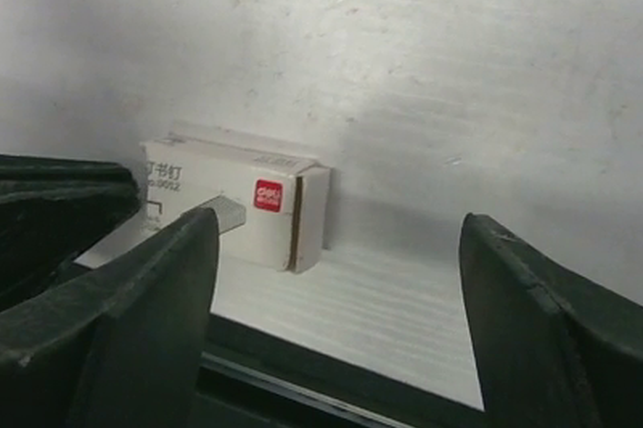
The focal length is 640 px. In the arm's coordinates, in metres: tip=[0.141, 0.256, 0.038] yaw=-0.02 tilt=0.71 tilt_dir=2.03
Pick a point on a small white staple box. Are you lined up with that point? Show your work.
Small white staple box: pixel (280, 189)
Going straight down, the gripper lands at: (386, 181)
Gap right in the image ≈ -0.025 m
Gap up in the image ≈ 0.000 m
Image right, in the arm's axes = (cos(yaw), sin(yaw)) = (cos(-0.02), sin(-0.02)) = (1.000, -0.020)
Image up, in the arm's axes = (-sin(yaw), cos(yaw)) = (0.020, 1.000)
Move = gap right · image right + gap up · image up = -0.025 · (1.000, -0.020) + 0.000 · (0.020, 1.000) = (-0.025, 0.001) m
Goal = tip + move = (0.141, 0.256) + (-0.025, 0.001) = (0.116, 0.257) m
Distance to move = √((-0.025)² + 0.001²) = 0.025 m
Lined up (within 0.02 m)? 0.025 ≥ 0.02, so no
